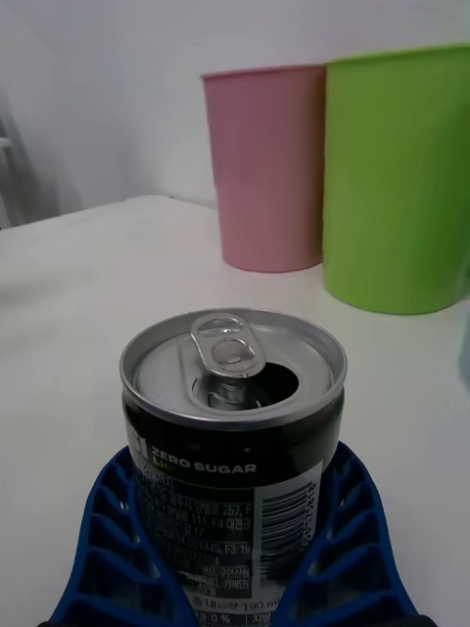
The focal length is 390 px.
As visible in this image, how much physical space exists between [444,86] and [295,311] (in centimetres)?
22.3

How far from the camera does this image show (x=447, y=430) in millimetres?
252

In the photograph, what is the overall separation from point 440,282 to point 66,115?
1200 mm

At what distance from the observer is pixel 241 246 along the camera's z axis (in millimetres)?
487

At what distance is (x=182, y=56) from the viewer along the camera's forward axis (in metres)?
0.671

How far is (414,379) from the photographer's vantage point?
0.298 meters

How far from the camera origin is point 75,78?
1.013 meters

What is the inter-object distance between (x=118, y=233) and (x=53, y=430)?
0.467 m

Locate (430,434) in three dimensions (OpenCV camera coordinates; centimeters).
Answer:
(13.1, 7.7, 25.0)

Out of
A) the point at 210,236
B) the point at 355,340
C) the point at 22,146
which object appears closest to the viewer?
the point at 355,340

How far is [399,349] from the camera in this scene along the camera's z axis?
1.092ft

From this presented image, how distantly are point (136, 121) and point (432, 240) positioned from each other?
0.763 meters

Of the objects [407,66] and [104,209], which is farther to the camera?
[104,209]

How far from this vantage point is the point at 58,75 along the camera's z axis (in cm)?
109.0

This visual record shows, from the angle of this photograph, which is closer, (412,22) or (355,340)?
(355,340)

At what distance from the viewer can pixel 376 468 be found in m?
0.231

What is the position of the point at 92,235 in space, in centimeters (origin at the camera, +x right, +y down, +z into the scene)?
(-24.5, -14.3, 67.9)
